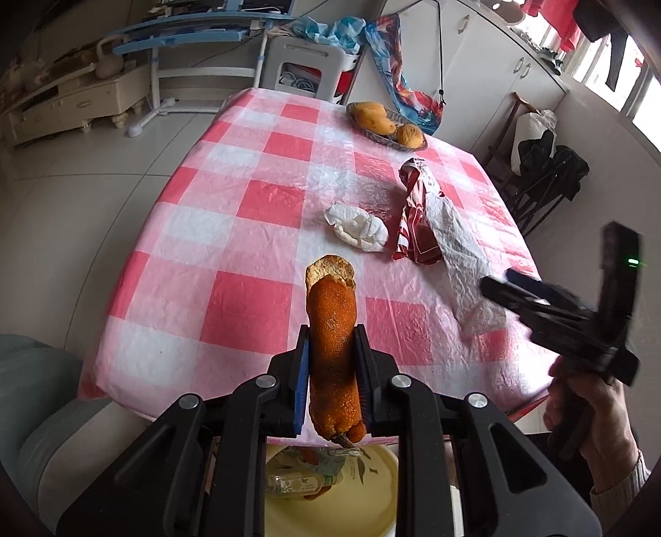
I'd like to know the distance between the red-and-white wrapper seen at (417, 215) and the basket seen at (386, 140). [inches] ~6.7in
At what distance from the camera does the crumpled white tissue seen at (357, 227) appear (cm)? It's about 22.6cm away.
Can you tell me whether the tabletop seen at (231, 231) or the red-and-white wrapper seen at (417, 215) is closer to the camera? Going with the tabletop.
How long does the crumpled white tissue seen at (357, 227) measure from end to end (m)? Around 0.064m, longest side.
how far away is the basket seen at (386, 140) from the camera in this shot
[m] It's roughly 0.352m from the lens.
